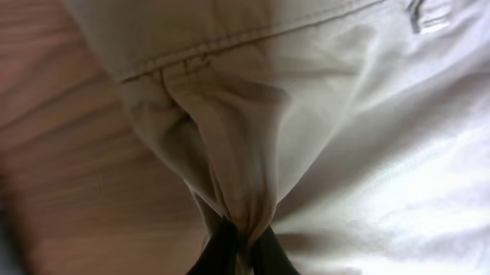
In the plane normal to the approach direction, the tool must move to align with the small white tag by 8.5 centimeters to the right and 7.0 centimeters up.
